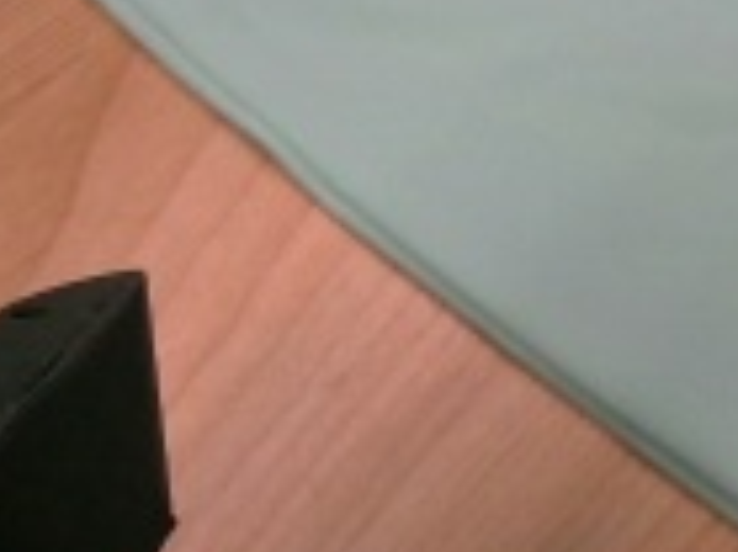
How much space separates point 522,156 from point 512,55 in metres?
0.02

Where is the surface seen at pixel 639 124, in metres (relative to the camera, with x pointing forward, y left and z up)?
(0.159, -0.038, 0.021)

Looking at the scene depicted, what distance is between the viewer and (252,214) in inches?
6.50

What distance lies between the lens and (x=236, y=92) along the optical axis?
17.6 centimetres

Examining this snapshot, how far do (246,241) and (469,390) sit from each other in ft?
0.13

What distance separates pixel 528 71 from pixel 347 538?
0.237 feet

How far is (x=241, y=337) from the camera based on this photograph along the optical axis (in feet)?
0.51

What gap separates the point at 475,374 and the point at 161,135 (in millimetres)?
62

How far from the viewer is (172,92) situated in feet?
0.59

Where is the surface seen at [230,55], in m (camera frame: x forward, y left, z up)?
(0.180, 0.020, 0.033)

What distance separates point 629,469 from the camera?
13.6 centimetres

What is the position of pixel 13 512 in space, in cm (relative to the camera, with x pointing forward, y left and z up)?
(7.7, 2.3, -1.5)

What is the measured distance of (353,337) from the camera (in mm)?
153

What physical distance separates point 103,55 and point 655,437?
10.4 cm

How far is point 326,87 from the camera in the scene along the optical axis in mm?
173

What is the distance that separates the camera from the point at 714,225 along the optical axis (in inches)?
5.87

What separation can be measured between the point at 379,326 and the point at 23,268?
0.05m

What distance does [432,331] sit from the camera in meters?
0.15
